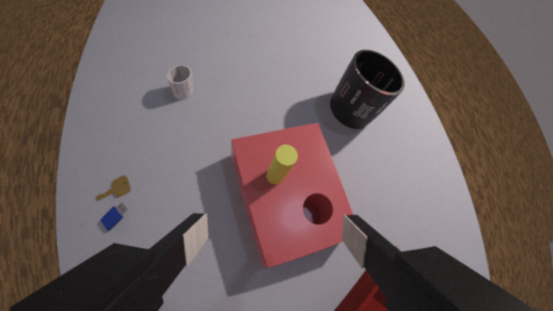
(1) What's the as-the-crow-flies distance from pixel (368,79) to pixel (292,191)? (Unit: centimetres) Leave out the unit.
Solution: 23.6
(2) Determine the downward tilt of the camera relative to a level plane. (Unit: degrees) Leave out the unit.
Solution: 65
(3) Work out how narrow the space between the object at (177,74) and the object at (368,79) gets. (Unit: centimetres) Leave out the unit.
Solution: 21.7
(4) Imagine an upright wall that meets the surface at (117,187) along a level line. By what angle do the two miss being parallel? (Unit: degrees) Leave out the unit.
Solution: 89
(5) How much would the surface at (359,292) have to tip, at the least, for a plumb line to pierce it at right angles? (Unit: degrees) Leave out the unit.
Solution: 90
